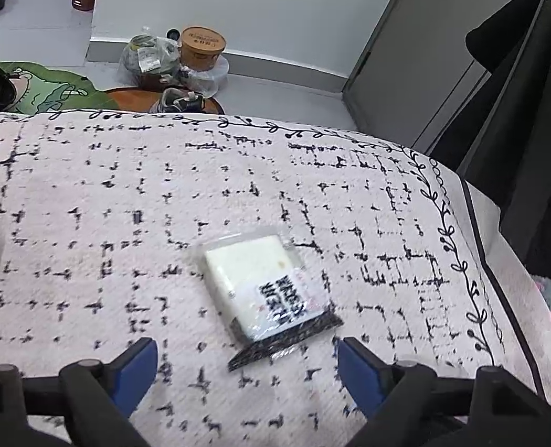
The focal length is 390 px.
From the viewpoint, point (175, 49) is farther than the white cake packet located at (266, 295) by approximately 82.5 centimetres.
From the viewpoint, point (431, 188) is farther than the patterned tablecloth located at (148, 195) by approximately 8.3 centimetres.
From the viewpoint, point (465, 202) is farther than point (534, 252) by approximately 7.1 centimetres.
